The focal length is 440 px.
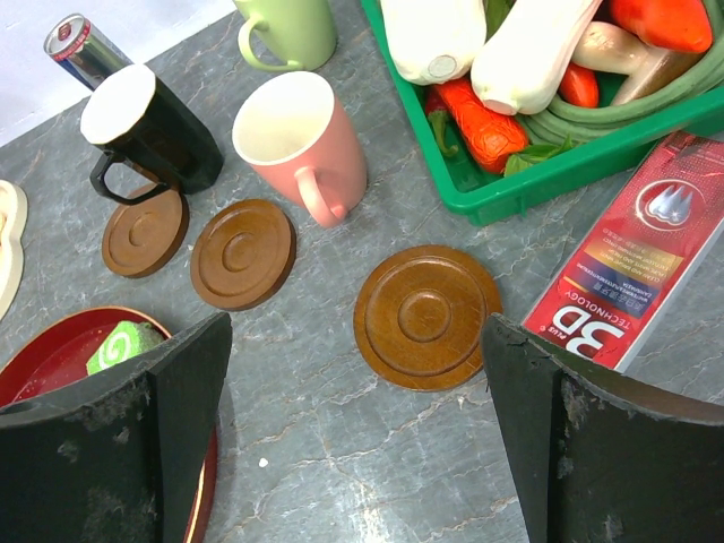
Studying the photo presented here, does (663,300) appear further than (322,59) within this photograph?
No

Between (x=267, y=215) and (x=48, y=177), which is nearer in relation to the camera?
(x=267, y=215)

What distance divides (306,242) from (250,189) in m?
0.10

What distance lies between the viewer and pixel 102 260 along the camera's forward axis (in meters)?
0.49

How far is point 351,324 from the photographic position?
0.35 meters

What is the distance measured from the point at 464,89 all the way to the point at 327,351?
228 millimetres

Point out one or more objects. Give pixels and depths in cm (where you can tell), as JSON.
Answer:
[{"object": "brown wooden coaster", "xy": [427, 316], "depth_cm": 32.5}, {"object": "red printed box", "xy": [639, 260], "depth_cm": 25.7}, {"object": "pink mug", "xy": [300, 140]}, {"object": "pale green mug", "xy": [289, 27], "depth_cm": 41.9}, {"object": "black mug", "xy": [153, 129], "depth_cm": 38.1}]

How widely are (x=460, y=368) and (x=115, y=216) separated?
16.25 inches

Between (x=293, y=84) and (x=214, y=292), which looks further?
(x=214, y=292)

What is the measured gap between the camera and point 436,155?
30.7cm

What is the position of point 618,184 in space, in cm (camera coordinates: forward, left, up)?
(31.5, -18.5, 6.3)

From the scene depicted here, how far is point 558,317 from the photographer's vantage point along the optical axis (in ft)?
0.87

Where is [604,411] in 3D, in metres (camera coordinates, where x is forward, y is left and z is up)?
(0.076, -0.042, -0.024)

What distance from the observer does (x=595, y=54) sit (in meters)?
0.30

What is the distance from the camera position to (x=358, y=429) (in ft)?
1.05

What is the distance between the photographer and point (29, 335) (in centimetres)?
48.9

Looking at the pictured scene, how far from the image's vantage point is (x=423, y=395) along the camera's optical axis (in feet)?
1.03

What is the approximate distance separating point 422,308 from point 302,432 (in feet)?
0.43
